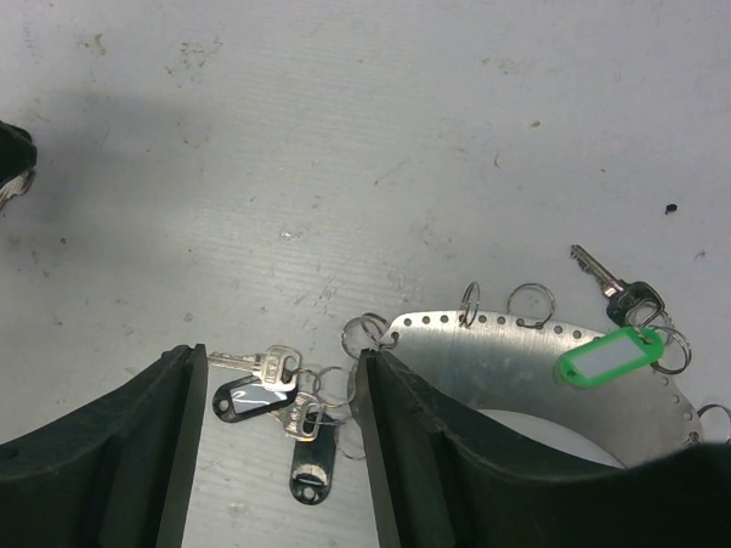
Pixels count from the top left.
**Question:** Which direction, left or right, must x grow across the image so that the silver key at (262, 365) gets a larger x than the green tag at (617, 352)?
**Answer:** left

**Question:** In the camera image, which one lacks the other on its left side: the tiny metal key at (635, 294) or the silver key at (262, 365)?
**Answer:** the silver key

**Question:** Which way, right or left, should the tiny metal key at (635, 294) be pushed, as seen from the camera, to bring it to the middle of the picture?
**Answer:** left

